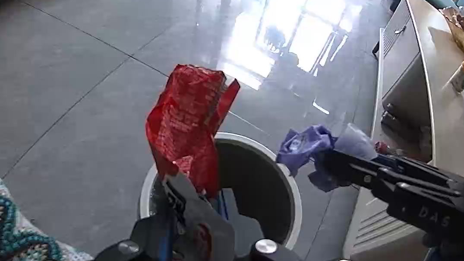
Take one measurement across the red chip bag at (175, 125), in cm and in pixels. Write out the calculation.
Real span: about 3.4 cm
Endpoints: (146, 120), (215, 134)
Span in the image = sqrt((215 - 146)^2 + (134 - 120)^2) = 70 px
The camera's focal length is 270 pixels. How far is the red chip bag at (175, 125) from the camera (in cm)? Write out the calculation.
Distance from the camera = focal length * real span / span in the image = 270 * 3.4 / 70 = 13.1 cm
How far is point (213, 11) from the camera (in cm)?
113.1
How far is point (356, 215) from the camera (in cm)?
53.7
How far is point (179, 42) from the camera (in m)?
0.98
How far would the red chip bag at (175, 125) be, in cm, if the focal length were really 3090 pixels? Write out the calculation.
Distance from the camera = focal length * real span / span in the image = 3090 * 3.4 / 70 = 150.1 cm
